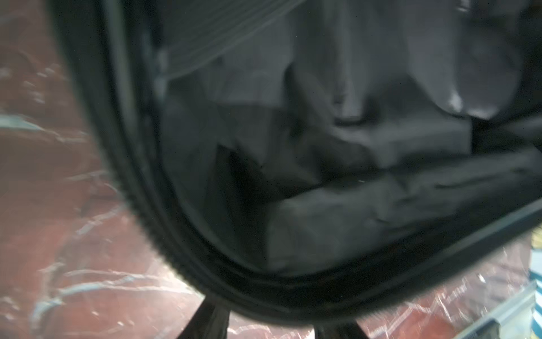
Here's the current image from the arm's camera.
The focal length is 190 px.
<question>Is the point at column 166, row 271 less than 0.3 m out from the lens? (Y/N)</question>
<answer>Y</answer>
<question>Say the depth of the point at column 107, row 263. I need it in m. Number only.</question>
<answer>0.132</answer>
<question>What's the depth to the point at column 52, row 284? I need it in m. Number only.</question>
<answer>0.122</answer>
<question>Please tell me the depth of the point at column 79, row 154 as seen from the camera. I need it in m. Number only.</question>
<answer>0.122</answer>
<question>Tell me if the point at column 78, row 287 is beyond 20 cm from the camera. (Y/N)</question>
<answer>N</answer>
